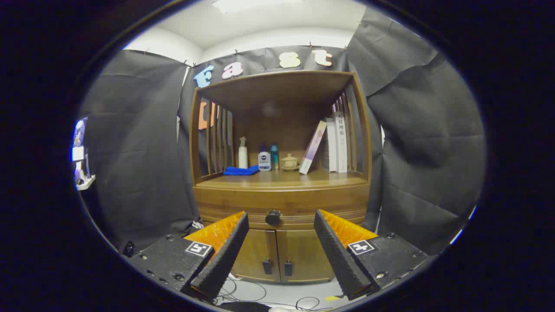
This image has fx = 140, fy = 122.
Is the point at (220, 68) located more distant from the camera compared to the point at (344, 196)?
Answer: Yep.
The point at (317, 252) and the point at (263, 121): which of them is farther from the lens?
Answer: point at (263, 121)
Would you say the wooden cabinet near (281, 195) sits under 0.8 m away from the camera?
Answer: Yep.
The point at (356, 192) vs the point at (324, 81), which is nearer the lens?
Answer: point at (356, 192)
Between the wooden cabinet near (281, 195) and the point at (324, 81), how far is it (meters)? Digits only.
Answer: 0.446
What's the straight distance from the point at (263, 121) over to the point at (356, 192) (meters)? Digits only.
Answer: 0.582
